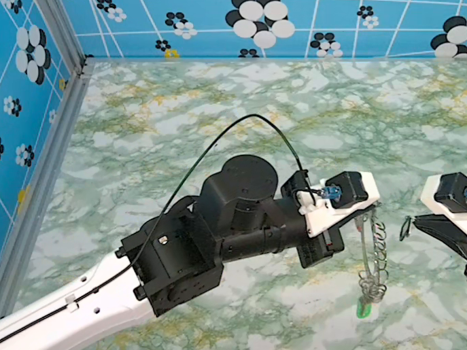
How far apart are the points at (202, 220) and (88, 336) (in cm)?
14.1
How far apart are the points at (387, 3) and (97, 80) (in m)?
0.701
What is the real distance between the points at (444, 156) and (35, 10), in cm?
93.3
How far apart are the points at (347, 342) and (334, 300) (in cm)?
7.2
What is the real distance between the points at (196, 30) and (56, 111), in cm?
38.2
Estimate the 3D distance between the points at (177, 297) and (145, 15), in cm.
82.2
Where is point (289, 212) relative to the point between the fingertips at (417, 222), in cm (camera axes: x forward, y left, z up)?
-6.0, 15.6, 2.5
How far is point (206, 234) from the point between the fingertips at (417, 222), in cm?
26.5
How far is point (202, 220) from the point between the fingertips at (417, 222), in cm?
26.9
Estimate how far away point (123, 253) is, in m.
0.480
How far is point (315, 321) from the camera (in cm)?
84.5
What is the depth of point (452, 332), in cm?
82.9
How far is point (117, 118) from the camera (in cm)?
112.0
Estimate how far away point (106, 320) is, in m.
0.447
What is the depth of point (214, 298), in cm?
86.9
